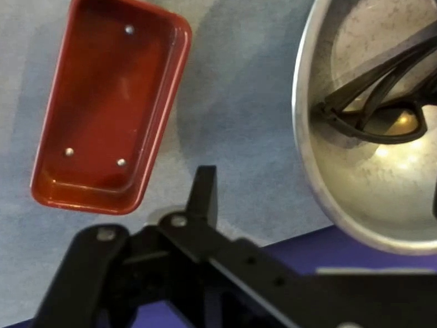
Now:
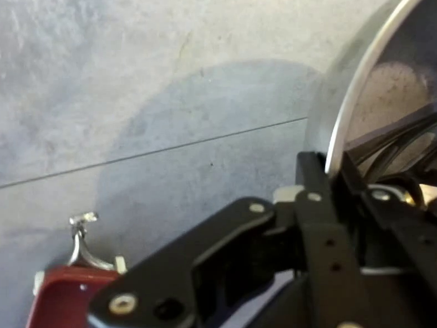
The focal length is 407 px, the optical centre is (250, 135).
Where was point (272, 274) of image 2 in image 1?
on the gripper
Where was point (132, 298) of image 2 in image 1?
on the gripper
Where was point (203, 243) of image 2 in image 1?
on the gripper
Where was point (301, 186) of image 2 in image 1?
on the gripper
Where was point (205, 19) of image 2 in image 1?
out of view
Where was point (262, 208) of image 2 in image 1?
on the gripper
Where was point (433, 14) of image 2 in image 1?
out of view
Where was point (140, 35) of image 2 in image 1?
out of view
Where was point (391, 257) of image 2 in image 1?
on the gripper
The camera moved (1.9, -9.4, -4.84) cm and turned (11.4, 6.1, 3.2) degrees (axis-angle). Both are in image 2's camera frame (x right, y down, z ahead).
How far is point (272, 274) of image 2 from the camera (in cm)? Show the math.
In image 1: it moves with the camera, so can't triangulate
Estimated depth ≈ 12.5 cm
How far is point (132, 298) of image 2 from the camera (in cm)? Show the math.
In image 1: it moves with the camera, so can't triangulate
Estimated depth ≈ 8.5 cm
